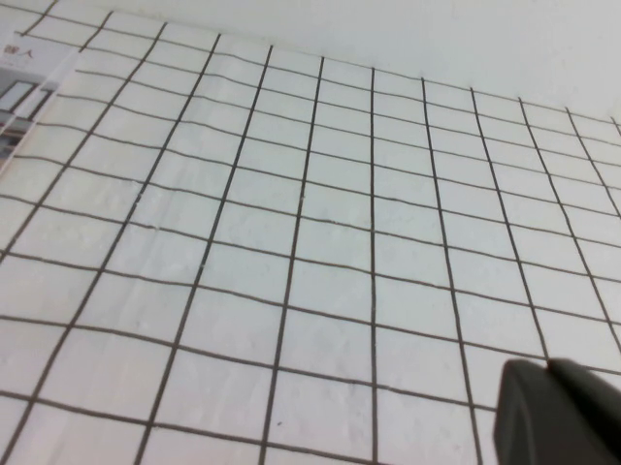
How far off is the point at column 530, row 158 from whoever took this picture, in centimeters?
Seen from the camera, the point at column 530, row 158 lies at a depth of 48.5 centimeters.

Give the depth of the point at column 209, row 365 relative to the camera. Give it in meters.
From where the picture was taken, the point at column 209, row 365 is about 0.274 meters away.

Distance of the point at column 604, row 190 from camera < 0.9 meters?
Yes

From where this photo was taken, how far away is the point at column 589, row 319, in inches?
The estimated depth of the point at column 589, row 319 from the camera is 13.9 inches.

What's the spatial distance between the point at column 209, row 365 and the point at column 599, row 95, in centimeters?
The estimated distance from the point at column 599, row 95 to the point at column 209, row 365 is 47.6 centimeters.

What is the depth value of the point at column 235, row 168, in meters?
The distance between the lens and the point at column 235, row 168 is 0.392 meters.

